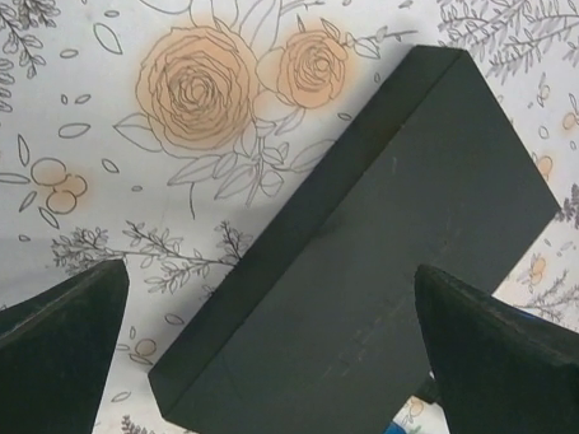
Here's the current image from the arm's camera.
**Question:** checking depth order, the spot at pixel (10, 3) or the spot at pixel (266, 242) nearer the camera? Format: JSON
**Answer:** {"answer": "spot at pixel (10, 3)"}

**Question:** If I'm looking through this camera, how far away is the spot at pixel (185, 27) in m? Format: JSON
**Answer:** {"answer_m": 0.147}

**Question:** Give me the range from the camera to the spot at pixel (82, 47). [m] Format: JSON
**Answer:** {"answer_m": 0.136}

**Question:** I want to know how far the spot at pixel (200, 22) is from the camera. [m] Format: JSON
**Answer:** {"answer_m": 0.149}

